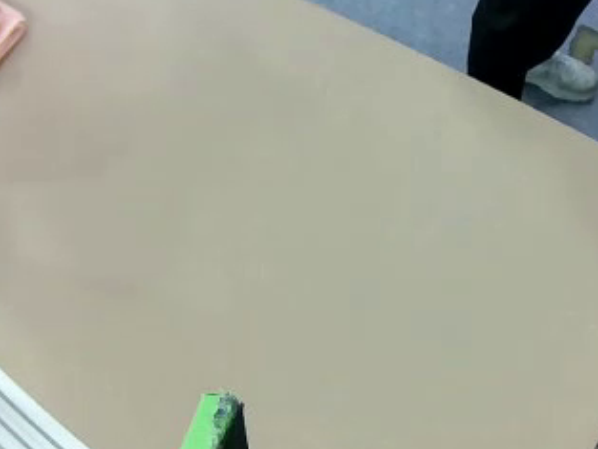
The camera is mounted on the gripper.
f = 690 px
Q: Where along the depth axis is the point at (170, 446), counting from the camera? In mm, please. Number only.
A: 693
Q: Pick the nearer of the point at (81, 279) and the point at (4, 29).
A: point at (81, 279)
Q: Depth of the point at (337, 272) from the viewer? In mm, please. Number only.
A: 736
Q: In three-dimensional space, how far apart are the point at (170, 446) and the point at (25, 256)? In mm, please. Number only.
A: 298
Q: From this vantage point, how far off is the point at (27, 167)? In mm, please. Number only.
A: 854
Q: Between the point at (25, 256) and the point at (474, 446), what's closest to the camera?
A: point at (474, 446)
